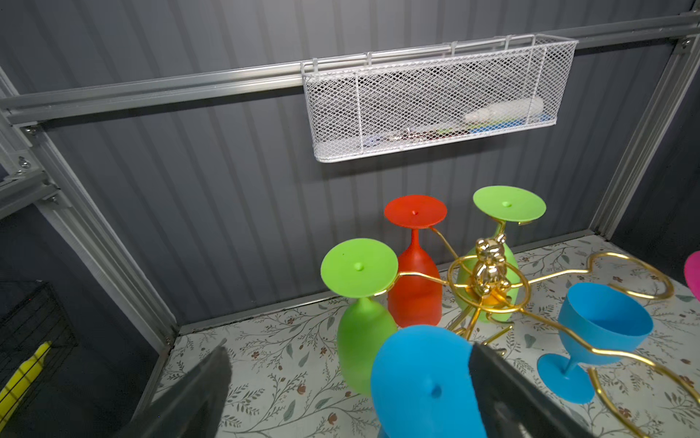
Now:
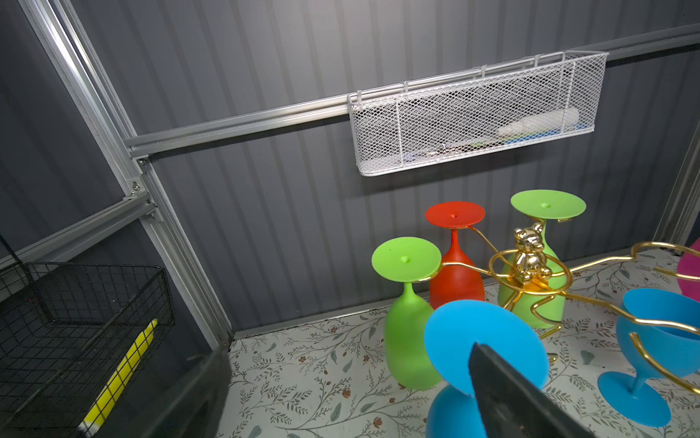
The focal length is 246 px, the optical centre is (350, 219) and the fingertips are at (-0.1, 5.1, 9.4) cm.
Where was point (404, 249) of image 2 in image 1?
[359, 254]
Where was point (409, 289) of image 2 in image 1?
[364, 299]
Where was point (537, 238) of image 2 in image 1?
[499, 251]
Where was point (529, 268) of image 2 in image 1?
[489, 280]
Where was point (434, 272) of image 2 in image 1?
[389, 285]
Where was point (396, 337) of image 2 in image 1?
[348, 347]
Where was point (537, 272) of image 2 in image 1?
[497, 285]
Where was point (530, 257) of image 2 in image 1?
[491, 268]
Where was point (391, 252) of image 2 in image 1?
[344, 257]
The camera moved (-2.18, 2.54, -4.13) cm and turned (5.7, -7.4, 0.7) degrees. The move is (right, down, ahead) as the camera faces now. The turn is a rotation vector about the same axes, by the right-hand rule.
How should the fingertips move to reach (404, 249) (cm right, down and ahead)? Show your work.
In image 1: (359, 254)
Lens distortion: small
With the camera's turn undone = (359, 254) rotated by (-5.7, 7.4, -0.7) degrees = (392, 280)
Parallax in y = 280 − 249 = 31 px
Pixels from centre = 280 − 219 = 61 px
Depth = (focal length × move down − pixels from centre × move ahead) ÷ parallax = (246 × 2.54 − 61 × (-4.13)) ÷ 31 = (624.84 − (-251.93)) ÷ 31 = 876.77 ÷ 31 = 28.3 cm
Right of the camera ≈ 6.3 cm
Down from the camera ≈ 3.2 cm
From the fingertips = (right, down, depth) − fingertips = (6.3, 3.2, 28.3) − (-0.1, 5.1, 9.4) = (6.4, -1.9, 18.9) cm
Is that point where the fingertips would close? no
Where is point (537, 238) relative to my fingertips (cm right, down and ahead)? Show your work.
In image 1: (499, 251)
Lens distortion: small
With the camera's turn undone = (499, 251) rotated by (-5.7, 7.4, -0.7) degrees = (551, 278)
Parallax in y = 278 − 238 = 40 px
Pixels from centre = 278 − 219 = 59 px
Depth = (focal length × move down − pixels from centre × move ahead) ÷ parallax = (246 × 2.54 − 59 × (-4.13)) ÷ 40 = (624.84 − (-243.67)) ÷ 40 = 868.51 ÷ 40 = 21.7 cm
Right of the camera = (x − centre x) × depth ÷ focal length = (537 − 350) × 21.7 ÷ 246 = 16.5 cm
Down from the camera = (y − centre y) × depth ÷ focal length = (238 − 219) × 21.7 ÷ 246 = 1.7 cm
From the fingertips = (right, down, depth) − fingertips = (16.5, 1.7, 21.7) − (-0.1, 5.1, 9.4) = (16.6, -3.4, 12.3) cm
Is that point where the fingertips would close? no
